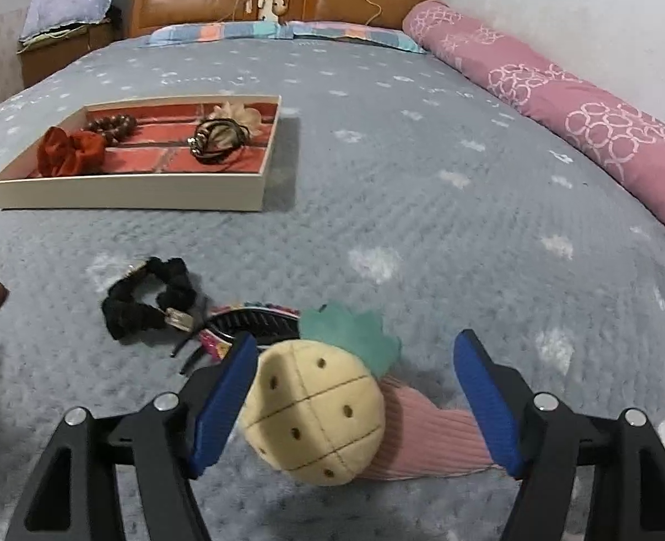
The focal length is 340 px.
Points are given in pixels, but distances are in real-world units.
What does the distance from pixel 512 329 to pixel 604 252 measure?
0.184 m

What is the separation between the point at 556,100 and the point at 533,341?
2.248 feet

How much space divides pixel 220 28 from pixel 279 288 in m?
1.489

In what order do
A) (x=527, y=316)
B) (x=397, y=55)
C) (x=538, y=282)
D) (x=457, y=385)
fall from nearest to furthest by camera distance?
(x=457, y=385) < (x=527, y=316) < (x=538, y=282) < (x=397, y=55)

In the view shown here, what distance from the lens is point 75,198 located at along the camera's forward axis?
0.806ft

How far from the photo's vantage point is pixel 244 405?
0.124 m

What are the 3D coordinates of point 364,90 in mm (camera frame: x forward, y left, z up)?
(596, -59, 350)

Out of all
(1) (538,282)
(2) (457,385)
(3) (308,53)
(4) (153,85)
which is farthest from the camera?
(3) (308,53)

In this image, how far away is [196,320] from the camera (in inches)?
7.59

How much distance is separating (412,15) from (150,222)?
5.640ft

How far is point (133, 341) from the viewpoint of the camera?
0.175 meters

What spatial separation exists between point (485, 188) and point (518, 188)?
2.00 inches

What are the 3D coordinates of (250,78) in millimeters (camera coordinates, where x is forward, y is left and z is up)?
(629, 182, 404)

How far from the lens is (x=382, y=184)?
0.321 meters

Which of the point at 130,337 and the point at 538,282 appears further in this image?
the point at 538,282

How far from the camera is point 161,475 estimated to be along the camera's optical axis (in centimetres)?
5.1

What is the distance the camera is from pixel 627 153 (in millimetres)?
395

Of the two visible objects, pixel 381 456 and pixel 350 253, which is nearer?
pixel 381 456

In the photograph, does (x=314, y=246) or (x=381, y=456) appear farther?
(x=314, y=246)

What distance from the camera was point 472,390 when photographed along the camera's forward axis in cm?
9.4

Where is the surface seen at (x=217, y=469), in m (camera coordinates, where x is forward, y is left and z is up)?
(0.127, 0.052, -0.089)

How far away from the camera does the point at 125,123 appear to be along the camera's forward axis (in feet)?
1.180

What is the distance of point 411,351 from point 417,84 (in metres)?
0.746
